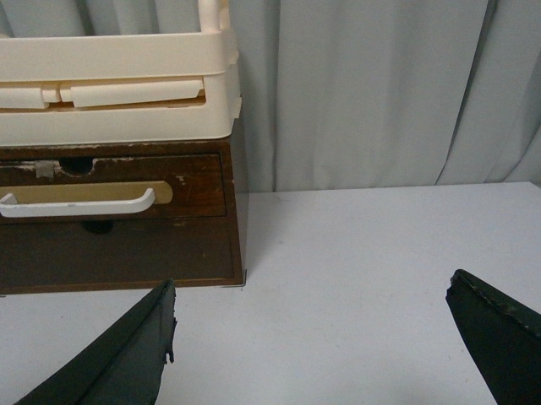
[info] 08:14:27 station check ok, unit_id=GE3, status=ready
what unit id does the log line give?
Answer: the unit id is GE3.
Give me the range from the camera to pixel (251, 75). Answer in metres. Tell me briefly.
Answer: Approximately 0.559 m.
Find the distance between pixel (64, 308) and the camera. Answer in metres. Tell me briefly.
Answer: Estimated at 0.440 m.
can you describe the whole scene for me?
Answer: a white tabletop fills most of the lower part of the view, with pale grey curtains hanging behind it. on the left there's a worn dark brown wooden box with a white handle, and a cream plastic piece is stacked on it. two dark gripper fingers poke in from the bottom left and the right.
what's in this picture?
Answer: a dark wooden box with a white handle and a cream plastic piece on top sits on a white table, with dark gripper fingers at the edges of the view.
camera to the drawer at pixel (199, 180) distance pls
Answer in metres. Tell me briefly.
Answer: It's about 0.380 m away.
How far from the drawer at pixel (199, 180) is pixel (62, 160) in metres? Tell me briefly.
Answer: About 0.147 m, straight-line.
